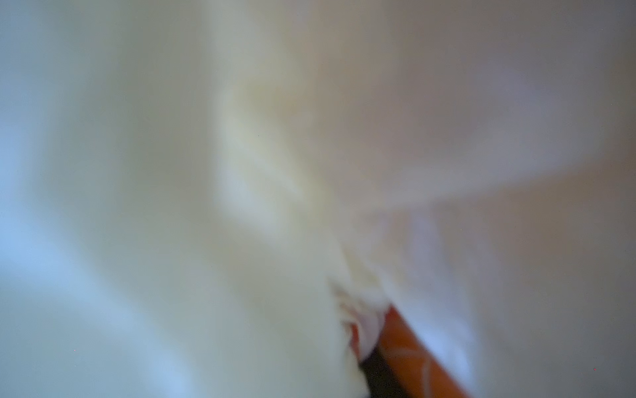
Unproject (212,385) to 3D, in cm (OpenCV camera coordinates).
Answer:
(-2.4, 4.7, 5.9)

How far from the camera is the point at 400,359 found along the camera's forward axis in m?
0.084

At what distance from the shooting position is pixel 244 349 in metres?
0.072

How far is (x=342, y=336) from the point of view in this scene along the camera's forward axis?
0.289ft

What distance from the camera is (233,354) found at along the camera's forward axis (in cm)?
6.9

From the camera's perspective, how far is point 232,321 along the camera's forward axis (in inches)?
6.82

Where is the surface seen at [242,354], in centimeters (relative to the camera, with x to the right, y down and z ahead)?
(-1.9, 4.7, 7.0)

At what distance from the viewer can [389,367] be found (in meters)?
0.063

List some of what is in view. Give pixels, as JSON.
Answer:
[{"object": "cola can", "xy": [409, 347]}]

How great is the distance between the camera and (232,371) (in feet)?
0.208

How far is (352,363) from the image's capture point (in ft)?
0.278
